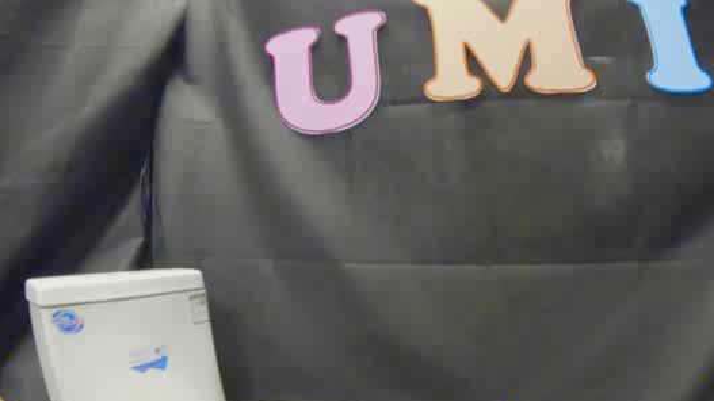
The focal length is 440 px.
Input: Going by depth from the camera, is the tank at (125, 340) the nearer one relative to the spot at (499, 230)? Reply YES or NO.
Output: YES
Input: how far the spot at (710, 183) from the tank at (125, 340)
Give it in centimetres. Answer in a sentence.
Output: A string stretched from the spot at (710, 183) to the tank at (125, 340) would measure 110.2 centimetres.
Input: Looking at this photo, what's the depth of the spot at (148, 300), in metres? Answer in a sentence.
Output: From the lens, the spot at (148, 300) is about 0.714 metres away.
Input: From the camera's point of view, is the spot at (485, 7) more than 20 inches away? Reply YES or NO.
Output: YES
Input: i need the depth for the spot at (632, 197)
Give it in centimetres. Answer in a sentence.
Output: Seen from the camera, the spot at (632, 197) lies at a depth of 68.9 centimetres.
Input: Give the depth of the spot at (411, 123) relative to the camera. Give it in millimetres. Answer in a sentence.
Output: The spot at (411, 123) appears at a camera distance of 859 millimetres.
